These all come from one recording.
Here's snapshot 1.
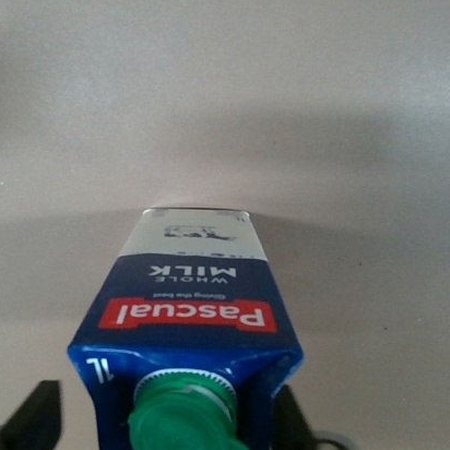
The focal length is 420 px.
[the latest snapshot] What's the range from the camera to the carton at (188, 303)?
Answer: 15.1 centimetres
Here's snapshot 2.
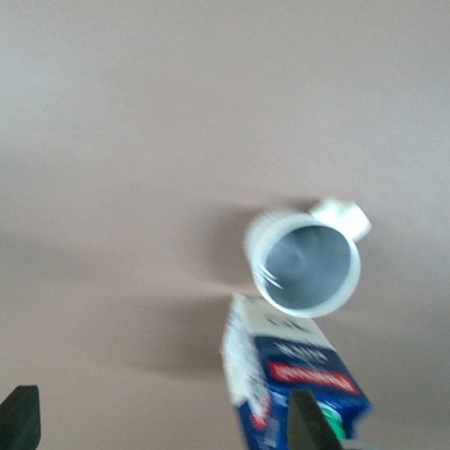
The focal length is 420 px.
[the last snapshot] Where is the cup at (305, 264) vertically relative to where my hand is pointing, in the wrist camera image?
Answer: up: 2.5 centimetres
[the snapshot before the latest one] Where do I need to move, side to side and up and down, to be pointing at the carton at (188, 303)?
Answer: right: 0.9 centimetres, up: 4.5 centimetres
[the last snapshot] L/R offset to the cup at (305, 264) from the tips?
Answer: right: 12.9 centimetres
